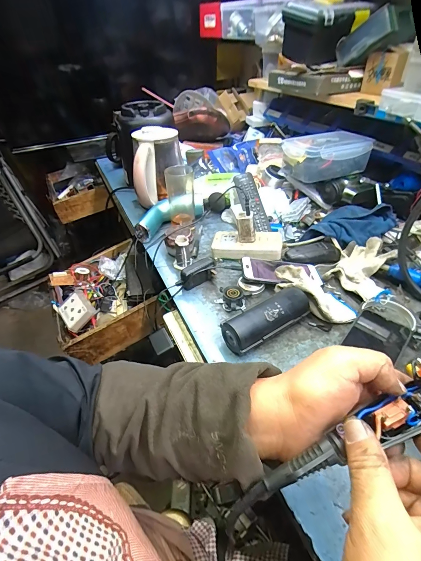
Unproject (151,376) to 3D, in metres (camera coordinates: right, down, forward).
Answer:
(-0.061, 0.100, 0.311)

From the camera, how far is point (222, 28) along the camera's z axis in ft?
3.774

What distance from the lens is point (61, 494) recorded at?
19.4 cm

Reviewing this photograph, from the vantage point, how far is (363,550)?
166mm

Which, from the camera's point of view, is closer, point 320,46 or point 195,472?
point 195,472

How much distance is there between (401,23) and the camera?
65.8 cm

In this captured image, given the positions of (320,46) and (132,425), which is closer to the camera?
(132,425)

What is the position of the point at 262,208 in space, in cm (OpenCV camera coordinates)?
(13.1, -17.9, 75.1)

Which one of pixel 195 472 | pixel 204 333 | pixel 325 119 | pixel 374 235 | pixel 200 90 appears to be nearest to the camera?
pixel 195 472

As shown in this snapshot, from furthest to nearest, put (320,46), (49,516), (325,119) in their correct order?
(325,119) → (320,46) → (49,516)

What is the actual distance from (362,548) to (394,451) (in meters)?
0.090

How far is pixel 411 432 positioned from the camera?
0.736 feet

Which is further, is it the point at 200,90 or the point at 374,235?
the point at 200,90

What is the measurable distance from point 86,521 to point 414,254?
0.731 metres

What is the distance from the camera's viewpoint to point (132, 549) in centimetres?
21.0

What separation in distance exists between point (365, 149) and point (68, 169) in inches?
52.60

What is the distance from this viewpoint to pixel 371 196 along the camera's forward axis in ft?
2.498

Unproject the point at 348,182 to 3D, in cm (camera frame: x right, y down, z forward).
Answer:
(34.6, -24.4, 75.0)

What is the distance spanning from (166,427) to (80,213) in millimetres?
1274

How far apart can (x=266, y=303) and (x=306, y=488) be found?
251 millimetres

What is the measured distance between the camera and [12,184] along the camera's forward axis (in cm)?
164.2

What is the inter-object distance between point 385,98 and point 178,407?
715mm

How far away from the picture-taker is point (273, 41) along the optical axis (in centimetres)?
91.9
